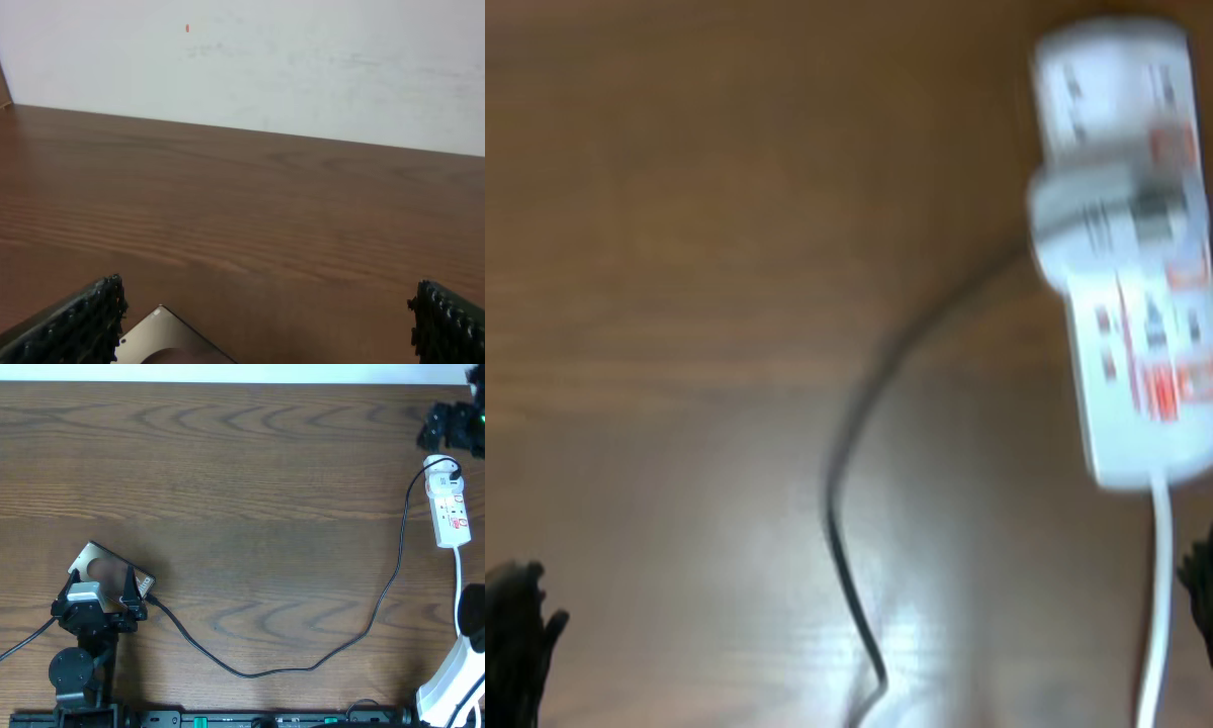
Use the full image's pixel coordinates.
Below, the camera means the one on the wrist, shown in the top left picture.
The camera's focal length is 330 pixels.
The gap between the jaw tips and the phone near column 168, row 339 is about 187 millimetres.
